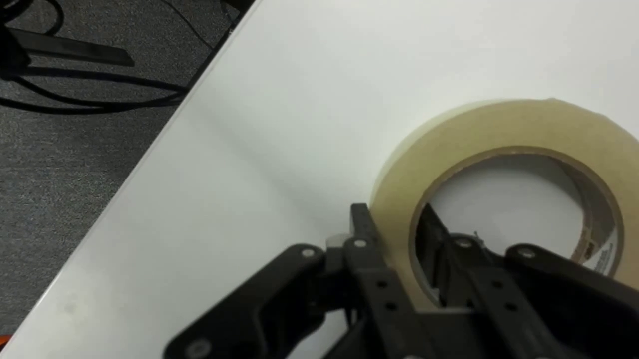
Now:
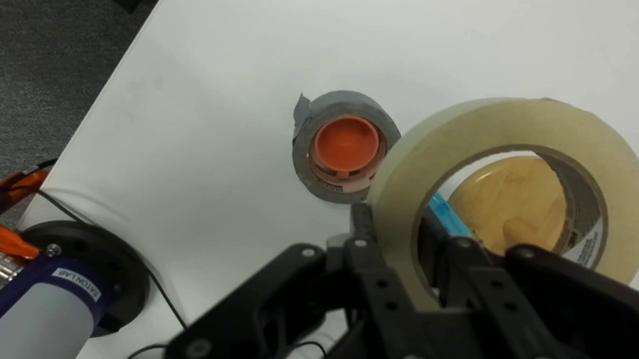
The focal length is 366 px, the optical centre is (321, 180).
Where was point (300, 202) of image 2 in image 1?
out of view
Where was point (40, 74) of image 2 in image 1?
[114, 167]
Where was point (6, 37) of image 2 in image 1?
[93, 132]
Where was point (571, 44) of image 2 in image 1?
out of view
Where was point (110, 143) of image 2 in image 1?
out of view
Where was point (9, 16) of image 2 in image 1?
[98, 114]
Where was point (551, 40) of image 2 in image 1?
out of view
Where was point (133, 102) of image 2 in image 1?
[80, 317]
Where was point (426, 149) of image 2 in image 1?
moved
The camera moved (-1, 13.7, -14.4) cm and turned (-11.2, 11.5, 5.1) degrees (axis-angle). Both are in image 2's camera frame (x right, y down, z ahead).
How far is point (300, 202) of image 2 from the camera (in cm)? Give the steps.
In image 1: out of view, so can't triangulate
Depth: about 41.3 cm
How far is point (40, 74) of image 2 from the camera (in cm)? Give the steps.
In image 1: (114, 167)
Lens distortion: small
Corrected for the turn = (114, 167) rotated by (11.2, -11.5, -5.1) degrees = (-8, 112)
Parallax in x = -8 - 40 = -48 px
Pixels from centre = -8 - 321 = -329 px
Depth = (focal length * move right - pixels from centre * move ahead) / parallax = (366 * (-1) - (-329) * (-14.4)) / (-48) = (-366 - 4737.6) / (-48) = -5103.6 / (-48) = 106.3 cm
